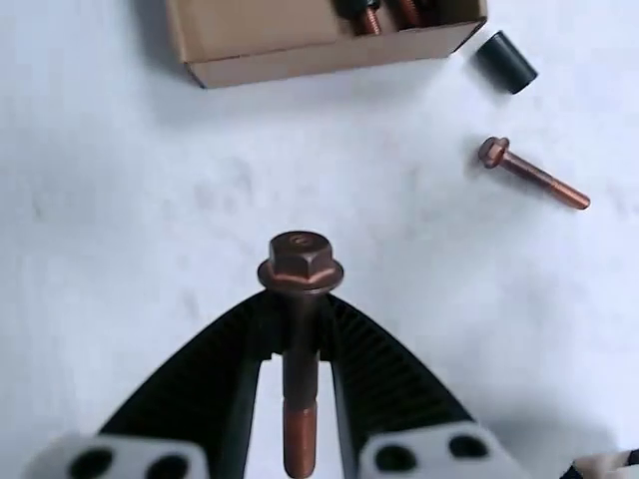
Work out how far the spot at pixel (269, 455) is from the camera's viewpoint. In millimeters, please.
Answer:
281 mm
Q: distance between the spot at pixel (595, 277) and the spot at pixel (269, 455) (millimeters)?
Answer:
232 mm
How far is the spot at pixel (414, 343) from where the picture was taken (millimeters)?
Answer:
282 mm
